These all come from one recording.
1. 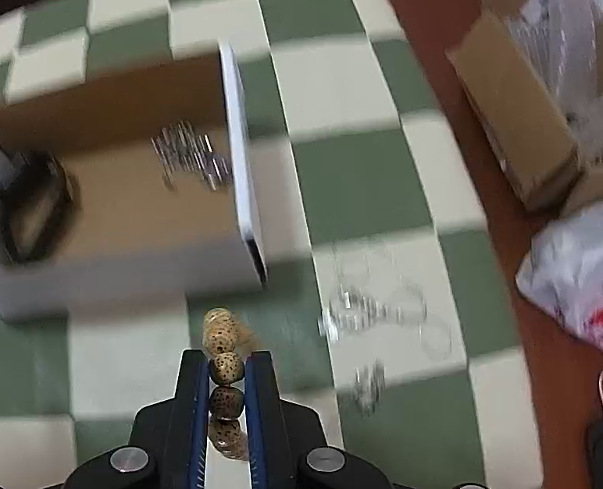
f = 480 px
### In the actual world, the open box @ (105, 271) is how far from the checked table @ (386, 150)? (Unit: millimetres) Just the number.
188

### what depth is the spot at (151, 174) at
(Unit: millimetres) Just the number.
305

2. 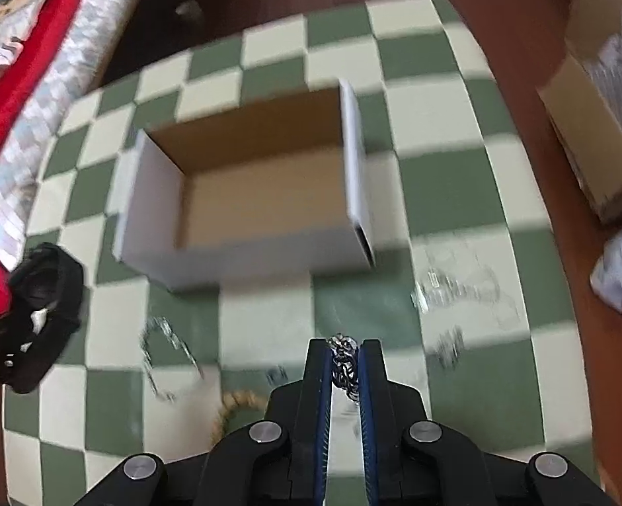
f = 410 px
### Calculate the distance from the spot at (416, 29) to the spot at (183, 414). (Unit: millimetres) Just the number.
435

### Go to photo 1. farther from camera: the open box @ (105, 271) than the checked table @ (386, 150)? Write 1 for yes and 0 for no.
0

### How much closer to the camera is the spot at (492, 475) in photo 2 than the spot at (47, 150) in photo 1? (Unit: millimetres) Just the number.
238

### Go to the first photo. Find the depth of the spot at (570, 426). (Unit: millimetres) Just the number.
634

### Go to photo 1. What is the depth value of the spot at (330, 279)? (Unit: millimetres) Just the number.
275

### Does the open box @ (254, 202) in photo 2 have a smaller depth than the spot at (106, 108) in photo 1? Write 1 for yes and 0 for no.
0

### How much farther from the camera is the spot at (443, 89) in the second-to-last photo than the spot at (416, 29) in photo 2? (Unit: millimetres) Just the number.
495

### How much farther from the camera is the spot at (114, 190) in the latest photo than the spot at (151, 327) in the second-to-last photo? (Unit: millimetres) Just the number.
144

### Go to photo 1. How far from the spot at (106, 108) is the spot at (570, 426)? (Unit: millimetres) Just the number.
754

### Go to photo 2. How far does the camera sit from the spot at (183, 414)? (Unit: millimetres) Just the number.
295

